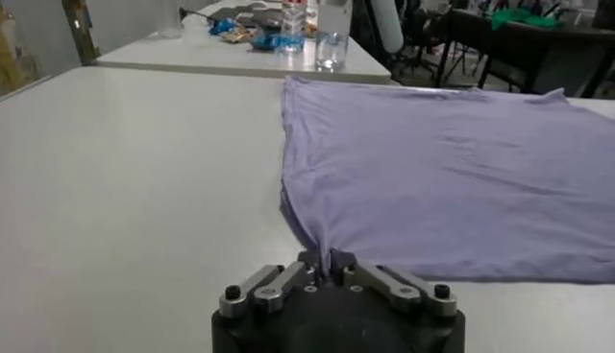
[request] Which is the closer of the two, point x=165, y=135 or point x=209, y=91? Answer in a sentence.
[reply] Of point x=165, y=135 and point x=209, y=91, the shallower in depth is point x=165, y=135.
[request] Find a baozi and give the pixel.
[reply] I don't see a baozi.
